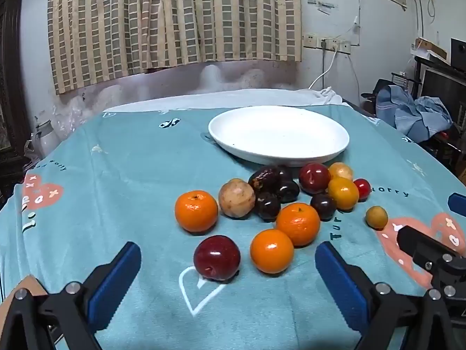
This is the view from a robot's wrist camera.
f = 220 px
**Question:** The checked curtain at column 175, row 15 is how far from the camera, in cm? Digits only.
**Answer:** 77.2

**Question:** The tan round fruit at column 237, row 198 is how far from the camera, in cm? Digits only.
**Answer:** 22.2

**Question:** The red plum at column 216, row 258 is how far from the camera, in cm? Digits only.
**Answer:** 16.2

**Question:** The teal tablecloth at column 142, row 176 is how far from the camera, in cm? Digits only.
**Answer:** 31.2

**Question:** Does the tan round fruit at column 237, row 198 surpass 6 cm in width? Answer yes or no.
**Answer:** No

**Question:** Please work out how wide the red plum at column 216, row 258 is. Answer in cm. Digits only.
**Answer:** 3.9

